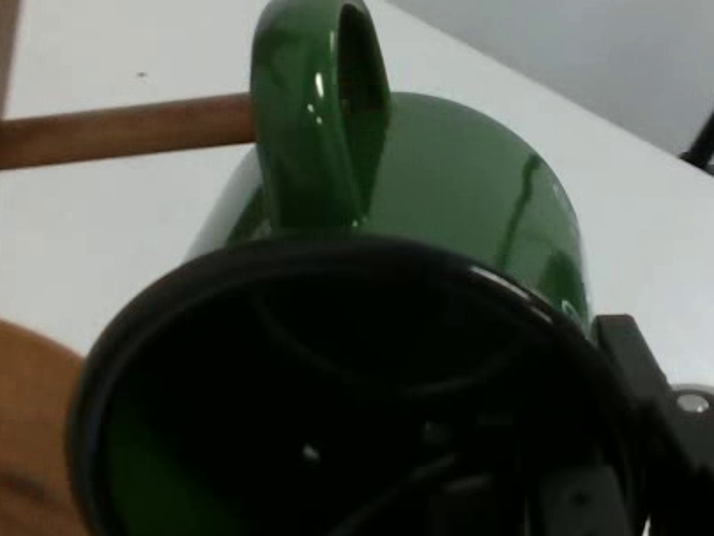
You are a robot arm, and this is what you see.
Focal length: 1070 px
Tell me how far into the scene the spot at 117,197 sits, measured from the camera. Report lengths in millimeters. No need to be exact.

433 millimeters

what's the real distance the spot at 73,321 to the low peg near 112,133
Report lengths in millimeters. No need to be exact.

197 millimeters

Which is at a greater distance from the camera, the low peg near 112,133 or the spot at 610,110?

the spot at 610,110

What depth does the camera see the spot at 285,128 at (millimeters)? No need to be exact.

142 millimeters

What depth does the camera see the spot at 243,98 at (millimeters)? No need to be exact.

194 millimeters

does the camera sit more than 200 millimeters from the spot at 73,321
(yes/no)

yes

What is the distance between the camera and the spot at 573,85 (millimeters)? No need to be exact.

1033 millimeters

